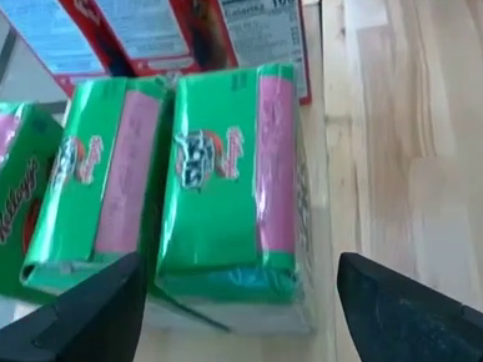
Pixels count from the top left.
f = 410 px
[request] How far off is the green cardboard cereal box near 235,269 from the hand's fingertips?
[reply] 0.3 in
